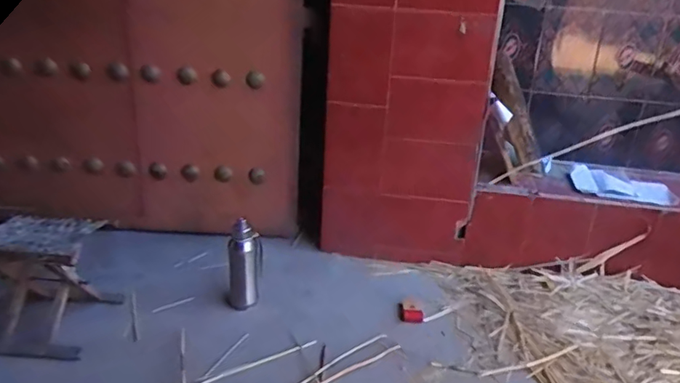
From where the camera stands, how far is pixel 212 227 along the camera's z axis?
2132 mm

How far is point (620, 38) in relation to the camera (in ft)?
6.13

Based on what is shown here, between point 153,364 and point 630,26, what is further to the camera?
point 630,26

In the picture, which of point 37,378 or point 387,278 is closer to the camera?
point 37,378

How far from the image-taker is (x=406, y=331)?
1.51 meters

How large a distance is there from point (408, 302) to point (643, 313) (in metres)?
0.73

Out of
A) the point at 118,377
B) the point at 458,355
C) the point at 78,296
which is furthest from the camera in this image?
the point at 78,296

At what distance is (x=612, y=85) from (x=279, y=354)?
155.2 cm

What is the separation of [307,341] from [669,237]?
123.0 cm

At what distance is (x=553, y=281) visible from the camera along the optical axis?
171.7cm

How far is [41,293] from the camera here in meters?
1.58

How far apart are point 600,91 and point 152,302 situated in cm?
176.0

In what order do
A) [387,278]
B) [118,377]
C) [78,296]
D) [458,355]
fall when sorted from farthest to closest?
[387,278] > [78,296] > [458,355] > [118,377]

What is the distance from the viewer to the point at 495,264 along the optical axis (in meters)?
1.81

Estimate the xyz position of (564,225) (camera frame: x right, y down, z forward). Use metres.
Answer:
(0.760, 0.116, 1.733)

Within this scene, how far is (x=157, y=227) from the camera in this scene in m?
2.11

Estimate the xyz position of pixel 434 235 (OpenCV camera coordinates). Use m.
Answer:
(0.337, 0.158, 1.832)

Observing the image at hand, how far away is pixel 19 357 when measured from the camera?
1362 millimetres

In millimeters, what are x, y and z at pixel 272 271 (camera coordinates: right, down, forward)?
(-224, 266, 1730)

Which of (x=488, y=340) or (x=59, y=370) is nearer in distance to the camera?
(x=59, y=370)

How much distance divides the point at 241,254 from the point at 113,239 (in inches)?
23.57

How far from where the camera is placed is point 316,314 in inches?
60.84

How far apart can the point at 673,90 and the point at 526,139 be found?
0.55 metres
